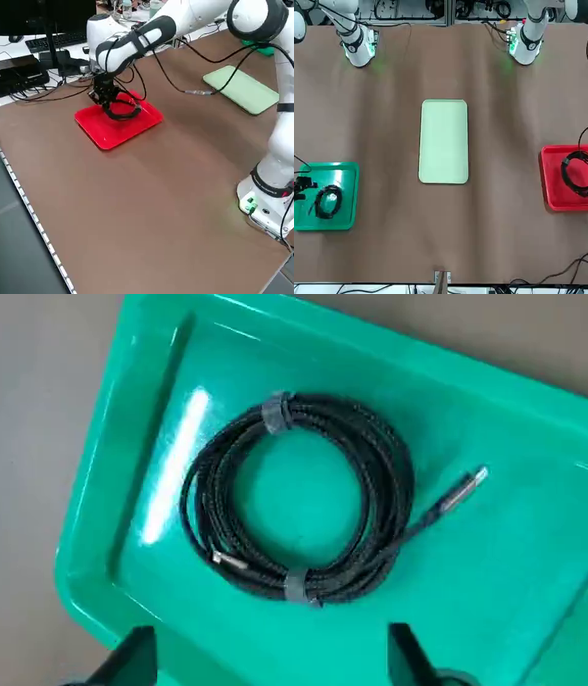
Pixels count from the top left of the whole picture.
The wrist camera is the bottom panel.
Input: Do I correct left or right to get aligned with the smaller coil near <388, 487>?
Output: Right
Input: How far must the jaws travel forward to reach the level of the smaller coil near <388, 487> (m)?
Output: 0.057 m
